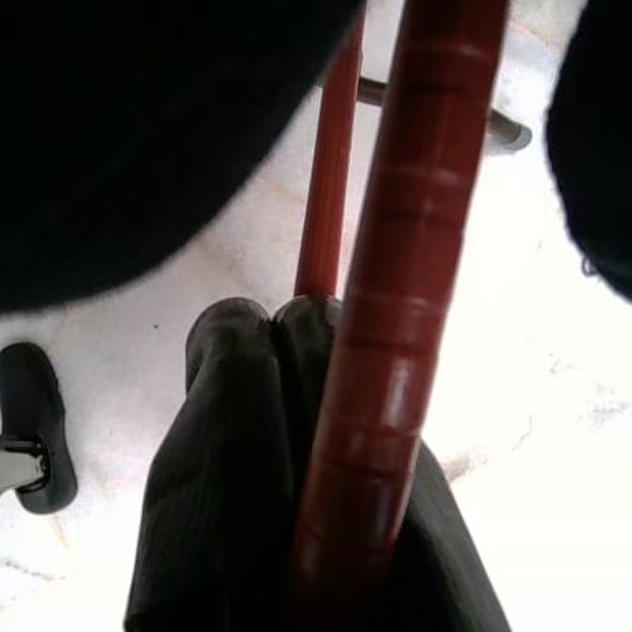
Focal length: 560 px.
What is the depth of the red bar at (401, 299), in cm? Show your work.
Real size ~ 1.1 cm
Edge pixels: (345, 287), (448, 309)
Apparent size = sqrt((448 - 345)**2 + (309 - 287)**2) = 105 px
Distance = focal length * real size / apparent size = 560 * 1.1 / 105 = 5.9 cm
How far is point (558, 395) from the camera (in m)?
0.574
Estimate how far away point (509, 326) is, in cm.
57.7
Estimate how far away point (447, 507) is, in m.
0.064
